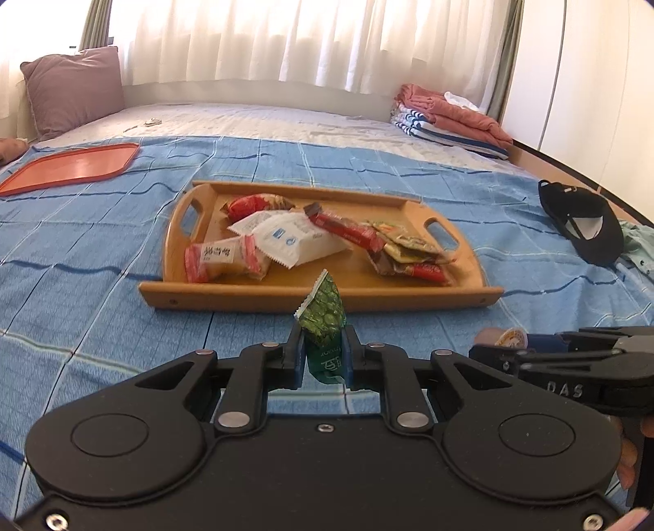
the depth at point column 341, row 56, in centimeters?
134.2
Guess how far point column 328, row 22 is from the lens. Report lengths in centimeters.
122.1
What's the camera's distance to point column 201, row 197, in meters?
0.381
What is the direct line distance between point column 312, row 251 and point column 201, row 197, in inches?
7.3
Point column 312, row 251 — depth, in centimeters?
31.0
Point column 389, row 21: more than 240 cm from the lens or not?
No.
